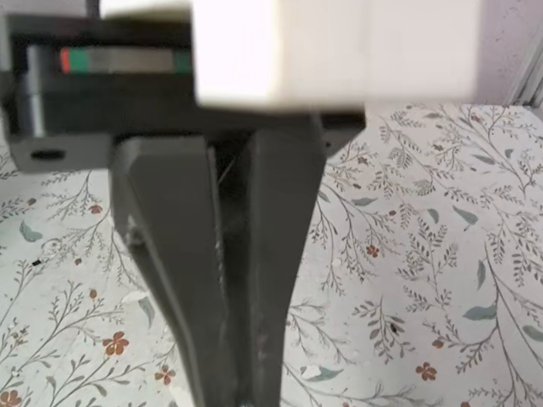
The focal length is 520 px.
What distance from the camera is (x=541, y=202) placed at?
60.1 cm

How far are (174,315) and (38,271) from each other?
351 mm

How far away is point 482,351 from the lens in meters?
0.438

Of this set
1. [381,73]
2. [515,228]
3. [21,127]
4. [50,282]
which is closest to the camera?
[381,73]

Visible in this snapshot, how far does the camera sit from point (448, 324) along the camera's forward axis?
0.454 m

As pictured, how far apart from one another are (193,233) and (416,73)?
75 mm

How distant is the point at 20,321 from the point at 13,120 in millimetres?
332

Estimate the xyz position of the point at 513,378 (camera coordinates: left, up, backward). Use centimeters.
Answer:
(-20.5, -13.9, -42.1)

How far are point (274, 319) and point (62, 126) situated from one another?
0.067 metres

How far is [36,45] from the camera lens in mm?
119

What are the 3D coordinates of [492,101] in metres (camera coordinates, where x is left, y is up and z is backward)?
(-0.363, 0.155, -0.836)

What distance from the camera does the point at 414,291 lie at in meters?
0.477

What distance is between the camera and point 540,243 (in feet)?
1.795

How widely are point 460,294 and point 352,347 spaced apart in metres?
0.130

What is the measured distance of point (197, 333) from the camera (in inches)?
5.03

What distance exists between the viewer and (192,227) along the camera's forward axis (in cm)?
12.4

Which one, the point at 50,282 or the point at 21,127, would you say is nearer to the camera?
the point at 21,127

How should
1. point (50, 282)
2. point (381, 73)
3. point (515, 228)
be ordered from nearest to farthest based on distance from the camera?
point (381, 73) → point (50, 282) → point (515, 228)

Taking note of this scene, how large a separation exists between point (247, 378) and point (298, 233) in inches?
1.51

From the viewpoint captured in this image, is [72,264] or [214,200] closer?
[214,200]

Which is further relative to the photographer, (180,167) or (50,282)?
(50,282)

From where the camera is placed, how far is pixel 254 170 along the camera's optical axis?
130 millimetres

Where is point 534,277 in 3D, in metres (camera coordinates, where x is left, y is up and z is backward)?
(-0.269, -0.072, -0.511)
